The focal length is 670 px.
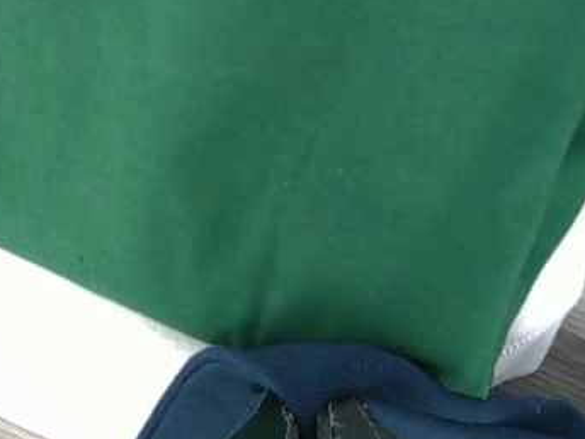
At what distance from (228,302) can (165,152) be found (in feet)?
0.124

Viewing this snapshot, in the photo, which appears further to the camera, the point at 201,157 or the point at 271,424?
the point at 201,157

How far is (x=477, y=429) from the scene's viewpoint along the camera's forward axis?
0.541 feet

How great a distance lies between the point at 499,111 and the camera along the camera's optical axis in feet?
0.482

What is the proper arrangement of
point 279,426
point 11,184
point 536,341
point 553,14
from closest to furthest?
point 279,426, point 553,14, point 11,184, point 536,341

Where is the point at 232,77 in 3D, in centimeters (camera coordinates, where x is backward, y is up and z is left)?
(-15.2, 3.1, 1.3)

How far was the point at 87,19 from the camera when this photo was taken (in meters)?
0.156

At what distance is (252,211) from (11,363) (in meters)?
0.092

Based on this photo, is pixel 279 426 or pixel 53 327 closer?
pixel 279 426

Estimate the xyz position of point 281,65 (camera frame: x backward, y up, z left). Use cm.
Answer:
(-15.1, 3.3, 0.2)

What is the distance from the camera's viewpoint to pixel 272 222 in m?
0.156

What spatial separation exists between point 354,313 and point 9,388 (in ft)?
0.366

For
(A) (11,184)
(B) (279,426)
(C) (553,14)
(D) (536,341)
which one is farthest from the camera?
(D) (536,341)

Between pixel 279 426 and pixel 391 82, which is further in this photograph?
pixel 391 82

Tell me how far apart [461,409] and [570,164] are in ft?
0.223

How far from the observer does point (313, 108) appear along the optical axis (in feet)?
0.501

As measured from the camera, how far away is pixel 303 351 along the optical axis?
0.495 ft

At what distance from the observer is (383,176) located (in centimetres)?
15.1

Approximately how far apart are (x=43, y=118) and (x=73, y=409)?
88 mm

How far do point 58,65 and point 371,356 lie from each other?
0.097 metres

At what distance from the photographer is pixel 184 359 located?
0.176 m

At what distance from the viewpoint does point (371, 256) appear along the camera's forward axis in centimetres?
15.3

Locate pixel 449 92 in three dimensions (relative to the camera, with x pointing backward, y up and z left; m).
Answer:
(-0.148, 0.027, -0.034)
